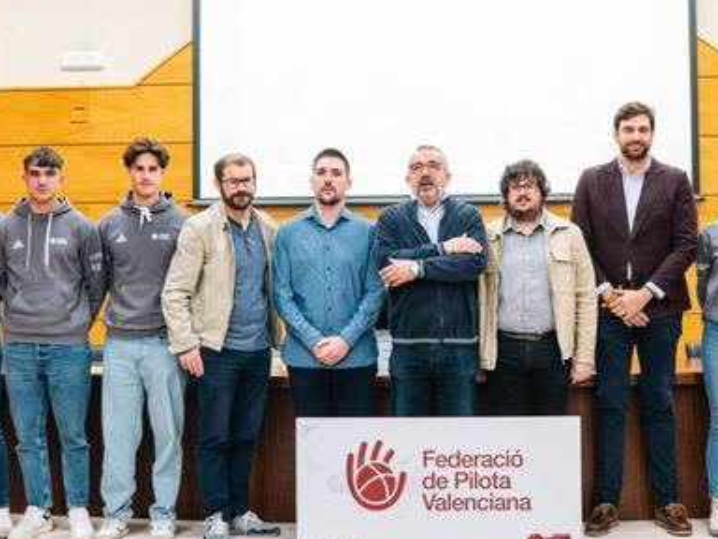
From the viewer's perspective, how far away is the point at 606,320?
3.79 meters

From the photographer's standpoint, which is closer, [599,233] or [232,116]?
[599,233]

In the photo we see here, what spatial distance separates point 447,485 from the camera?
11.6ft

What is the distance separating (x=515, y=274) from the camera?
373 centimetres

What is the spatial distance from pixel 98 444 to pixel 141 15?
317 cm

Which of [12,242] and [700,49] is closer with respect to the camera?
[12,242]

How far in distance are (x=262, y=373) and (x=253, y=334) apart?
0.16 m

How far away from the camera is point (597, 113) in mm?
6095

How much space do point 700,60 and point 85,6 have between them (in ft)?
12.8

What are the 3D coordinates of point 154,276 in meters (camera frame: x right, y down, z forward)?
(-0.77, 0.02, 3.89)

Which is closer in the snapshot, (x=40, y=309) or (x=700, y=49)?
(x=40, y=309)

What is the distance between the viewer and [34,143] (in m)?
6.57

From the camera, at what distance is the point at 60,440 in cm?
414

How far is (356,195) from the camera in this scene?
246 inches

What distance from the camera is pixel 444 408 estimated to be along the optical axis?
3.76 m

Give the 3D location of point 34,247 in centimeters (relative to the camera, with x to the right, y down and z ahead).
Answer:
(-122, -9, 394)

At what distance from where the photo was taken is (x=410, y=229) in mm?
3738

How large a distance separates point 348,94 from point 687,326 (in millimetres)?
2540

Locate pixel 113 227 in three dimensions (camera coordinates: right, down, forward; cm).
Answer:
(-93, -16, 394)

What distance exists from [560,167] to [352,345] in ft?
9.35

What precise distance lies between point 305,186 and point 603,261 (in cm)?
283
